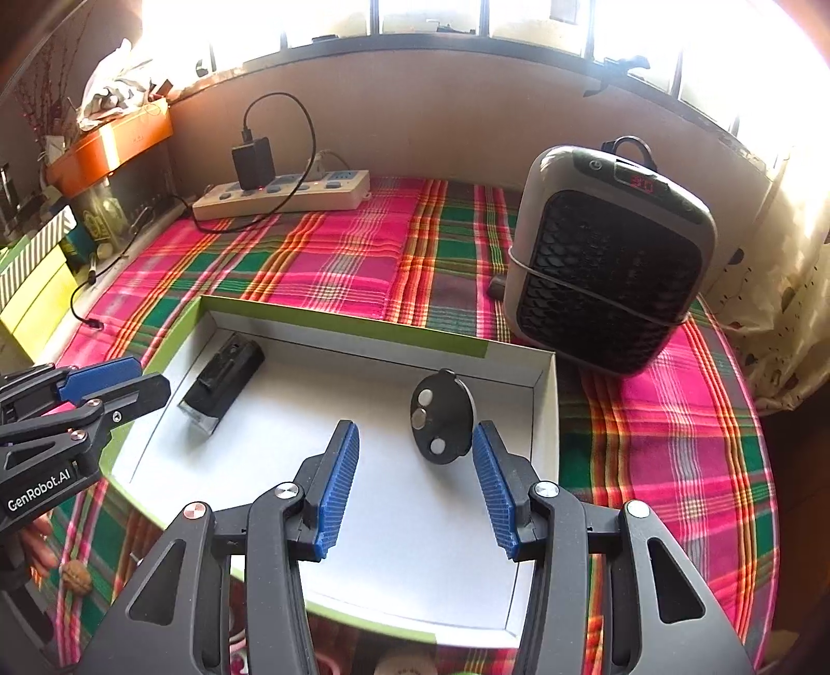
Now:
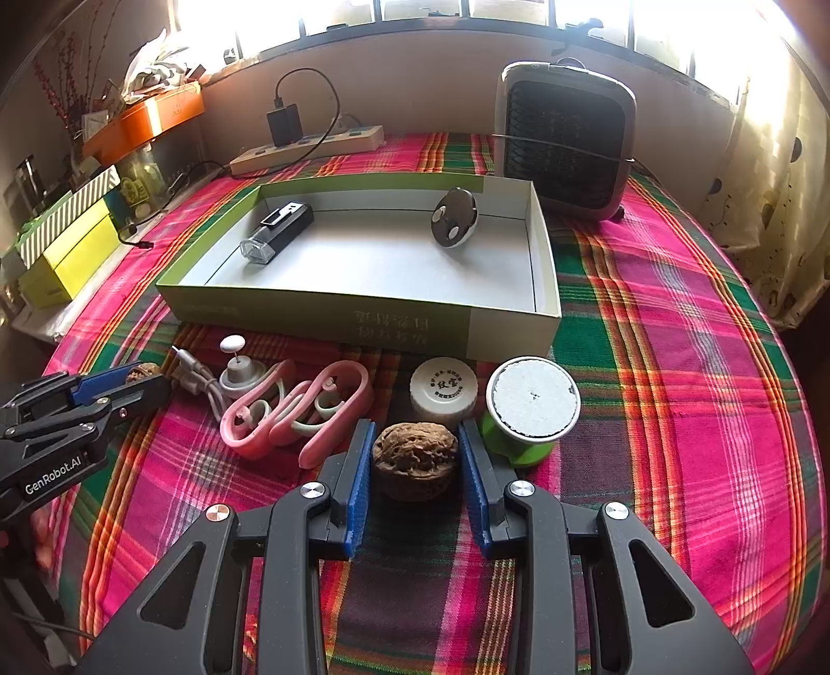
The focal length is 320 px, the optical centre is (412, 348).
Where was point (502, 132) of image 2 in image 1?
[527, 259]
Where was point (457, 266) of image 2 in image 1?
[440, 490]
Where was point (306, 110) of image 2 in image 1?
[281, 143]
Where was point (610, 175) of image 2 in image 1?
[656, 338]
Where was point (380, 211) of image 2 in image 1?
[347, 358]
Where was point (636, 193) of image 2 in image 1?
hidden
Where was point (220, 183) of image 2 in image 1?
[182, 230]
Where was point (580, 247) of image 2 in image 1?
[593, 438]
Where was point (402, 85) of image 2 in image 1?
[397, 119]
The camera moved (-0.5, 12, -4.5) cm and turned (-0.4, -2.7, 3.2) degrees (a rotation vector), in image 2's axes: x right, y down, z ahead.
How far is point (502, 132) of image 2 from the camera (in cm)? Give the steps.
In image 1: (527, 259)
Lens distortion: too large to triangulate
Depth by eye ≈ 20.6 cm
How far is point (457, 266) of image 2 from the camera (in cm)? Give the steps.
In image 1: (440, 490)
Lens distortion: too large to triangulate
Depth by eye ≈ 19.5 cm
